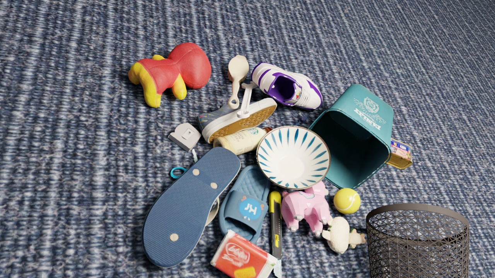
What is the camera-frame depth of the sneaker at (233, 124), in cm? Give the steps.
Edge pixels: (201, 129), (275, 101)
True size across the view ~ 20.5 cm
Size in the image = sqrt((275 - 201)**2 + (129 - 101)**2) = 79 px
Focal length ~ 350 px
Depth = focal length * true size / size in the image = 350 * 20.5 / 79 = 90.8 cm
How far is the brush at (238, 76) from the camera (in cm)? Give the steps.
Edge pixels: (237, 55), (236, 108)
True size across the view ~ 14.1 cm
Size in the image = sqrt((237 - 236)**2 + (108 - 55)**2) = 53 px
Depth = focal length * true size / size in the image = 350 * 14.1 / 53 = 93.1 cm
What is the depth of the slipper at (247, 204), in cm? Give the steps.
Edge pixels: (257, 166), (236, 232)
True size across the view ~ 15.6 cm
Size in the image = sqrt((257 - 236)**2 + (232 - 166)**2) = 69 px
Depth = focal length * true size / size in the image = 350 * 15.6 / 69 = 79.1 cm
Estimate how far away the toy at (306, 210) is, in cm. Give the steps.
Edge pixels: (319, 182), (318, 236)
True size across the view ~ 12.9 cm
Size in the image = sqrt((319 - 318)**2 + (236 - 182)**2) = 54 px
Depth = focal length * true size / size in the image = 350 * 12.9 / 54 = 83.6 cm
